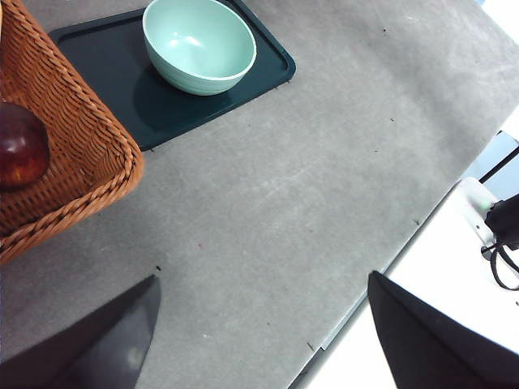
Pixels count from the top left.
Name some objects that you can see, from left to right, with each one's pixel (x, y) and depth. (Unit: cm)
1. dark red apple: [24, 151], 27.2 cm
2. brown wicker basket: [95, 162], 32.1 cm
3. dark green tray: [109, 53], 40.5 cm
4. mint green bowl: [200, 47], 45.2 cm

